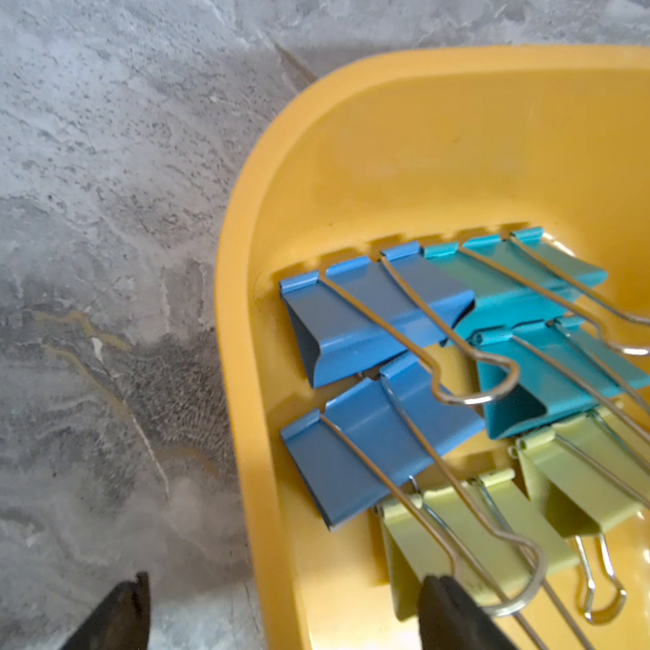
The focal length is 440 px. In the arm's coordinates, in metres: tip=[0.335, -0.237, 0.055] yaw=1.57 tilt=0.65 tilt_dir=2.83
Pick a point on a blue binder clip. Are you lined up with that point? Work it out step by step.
Blue binder clip: pixel (561, 356)
Where the gripper would land if lowered vertically: (259, 538)
Gap right in the image ~ 0.091 m
Gap up in the image ~ 0.051 m
Image right, in the arm's axes = (cos(yaw), sin(yaw)) = (cos(1.57), sin(1.57)) = (0.001, 1.000)
Image up, in the arm's axes = (-sin(yaw), cos(yaw)) = (-1.000, 0.001)
Move = gap right * image right + gap up * image up = 0.091 * (0.001, 1.000) + 0.051 * (-1.000, 0.001) = (-0.051, 0.091) m
New position = tip + move = (0.335, -0.237) + (-0.051, 0.091) = (0.284, -0.146) m
Length of the move = sqrt((-0.051)**2 + 0.091**2) = 0.104 m
Lined up (within 0.02 m)? 0.104 >= 0.02, so no
